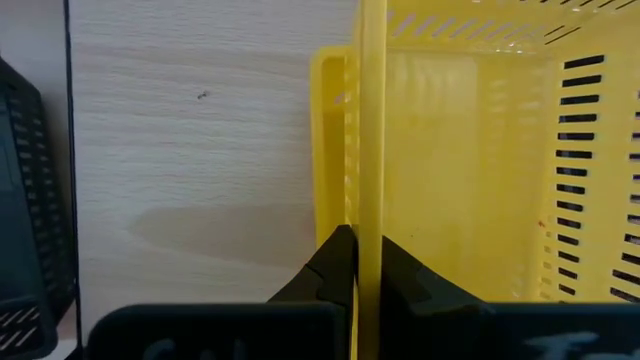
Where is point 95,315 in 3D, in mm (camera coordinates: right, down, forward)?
(-119, 69, 168)

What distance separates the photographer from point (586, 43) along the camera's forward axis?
152 mm

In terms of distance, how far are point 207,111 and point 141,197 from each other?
0.188ft

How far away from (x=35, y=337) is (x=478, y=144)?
9.30 inches

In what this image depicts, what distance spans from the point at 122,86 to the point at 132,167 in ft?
0.138

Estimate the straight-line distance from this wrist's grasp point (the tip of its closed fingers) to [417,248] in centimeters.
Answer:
5.9

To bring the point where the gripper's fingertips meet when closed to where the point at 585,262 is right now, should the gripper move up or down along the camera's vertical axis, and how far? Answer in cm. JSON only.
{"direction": "down", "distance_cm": 1.9}

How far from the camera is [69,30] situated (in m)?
0.162

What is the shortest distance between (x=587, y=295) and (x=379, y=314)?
0.141 meters

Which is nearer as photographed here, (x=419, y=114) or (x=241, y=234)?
(x=419, y=114)

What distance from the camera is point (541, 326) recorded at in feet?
0.116

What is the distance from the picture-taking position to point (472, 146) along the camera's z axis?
0.509 feet

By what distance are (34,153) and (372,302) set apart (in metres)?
0.192

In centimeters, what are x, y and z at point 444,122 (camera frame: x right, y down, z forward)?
(5.7, -2.8, 15.2)

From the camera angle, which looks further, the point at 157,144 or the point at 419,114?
the point at 157,144

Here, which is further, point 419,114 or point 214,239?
point 214,239

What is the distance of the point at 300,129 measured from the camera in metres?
0.184

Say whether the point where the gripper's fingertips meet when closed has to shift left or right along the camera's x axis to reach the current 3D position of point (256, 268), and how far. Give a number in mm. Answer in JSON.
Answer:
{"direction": "left", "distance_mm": 48}

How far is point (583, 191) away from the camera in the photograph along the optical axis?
0.507ft

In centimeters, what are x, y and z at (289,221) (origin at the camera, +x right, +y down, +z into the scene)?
(-1.9, 2.2, 18.5)

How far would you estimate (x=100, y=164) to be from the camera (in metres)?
0.166

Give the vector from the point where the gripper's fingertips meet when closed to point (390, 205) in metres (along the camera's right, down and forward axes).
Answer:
(0.021, -0.009, 0.040)

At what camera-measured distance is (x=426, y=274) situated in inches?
2.75

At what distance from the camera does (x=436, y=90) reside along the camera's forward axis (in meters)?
0.151

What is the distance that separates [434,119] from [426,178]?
2.8 cm
